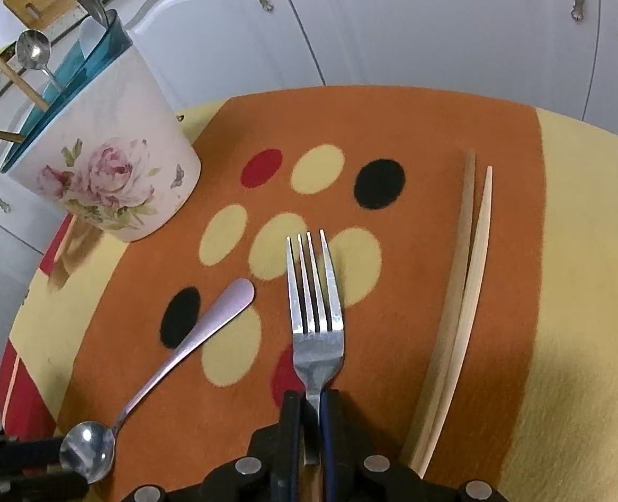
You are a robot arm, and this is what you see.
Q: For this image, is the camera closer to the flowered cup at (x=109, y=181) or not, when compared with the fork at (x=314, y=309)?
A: Nope.
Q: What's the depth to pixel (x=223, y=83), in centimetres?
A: 62.8 cm.
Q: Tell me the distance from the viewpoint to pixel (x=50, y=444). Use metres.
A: 0.129 m.
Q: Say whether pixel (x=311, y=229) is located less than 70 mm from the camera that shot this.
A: Nope.
